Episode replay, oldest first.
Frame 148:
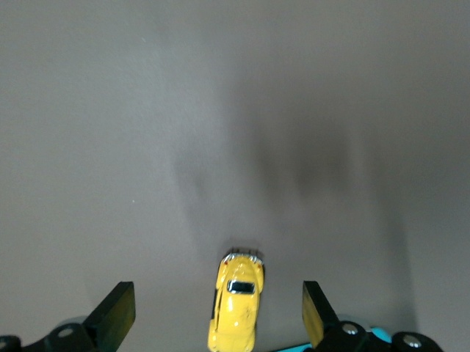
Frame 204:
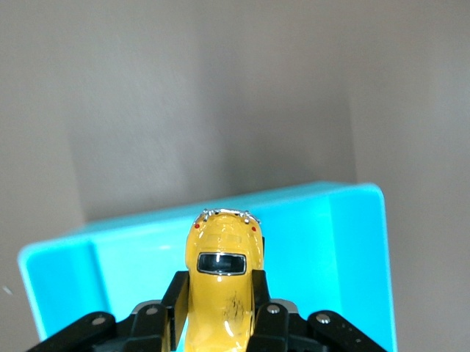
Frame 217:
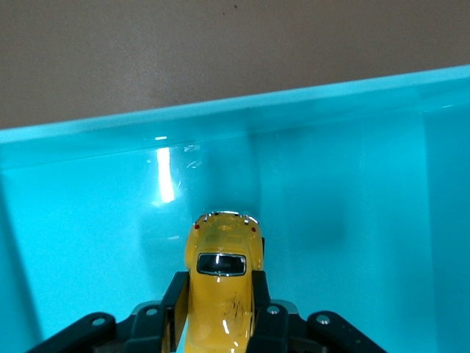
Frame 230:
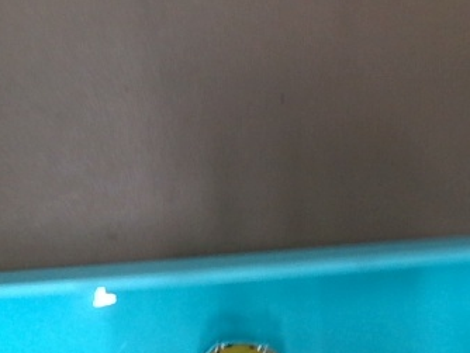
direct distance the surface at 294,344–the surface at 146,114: 14.3 centimeters
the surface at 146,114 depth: 28.1 centimeters
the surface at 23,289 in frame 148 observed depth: 28.7 centimeters
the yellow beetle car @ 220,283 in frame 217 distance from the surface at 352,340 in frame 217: 6.9 centimeters
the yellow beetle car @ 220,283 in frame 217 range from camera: 14.6 centimeters
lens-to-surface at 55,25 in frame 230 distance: 27.8 centimeters
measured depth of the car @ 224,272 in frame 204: 15.0 centimeters
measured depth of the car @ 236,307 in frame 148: 26.6 centimeters
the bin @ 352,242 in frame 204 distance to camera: 33.2 centimeters
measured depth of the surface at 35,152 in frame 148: 26.4 centimeters
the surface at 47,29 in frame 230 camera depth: 27.8 centimeters
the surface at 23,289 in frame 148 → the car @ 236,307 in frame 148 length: 21.7 centimeters
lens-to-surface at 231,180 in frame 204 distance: 34.2 centimeters
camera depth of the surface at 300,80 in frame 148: 26.0 centimeters
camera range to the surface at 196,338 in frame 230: 28.1 centimeters
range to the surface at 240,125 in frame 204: 33.5 centimeters
